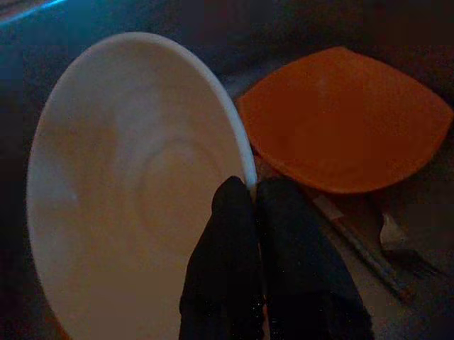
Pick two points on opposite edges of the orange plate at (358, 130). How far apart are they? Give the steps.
True size ≈ 18.3 cm
Edges: (260, 81), (425, 164)
Size in pixels = √((425 - 260)² + (164 - 81)²) = 185 px
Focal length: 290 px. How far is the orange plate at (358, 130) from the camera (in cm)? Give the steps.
Distance from the camera = focal length × true size / size in pixels = 290 × 18.3 / 185 = 28.7 cm
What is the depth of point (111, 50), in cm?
13.2
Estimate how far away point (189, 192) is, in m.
0.154
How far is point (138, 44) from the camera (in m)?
0.122
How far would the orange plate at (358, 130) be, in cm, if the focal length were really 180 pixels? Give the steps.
Distance from the camera = focal length × true size / size in pixels = 180 × 18.3 / 185 = 17.8 cm
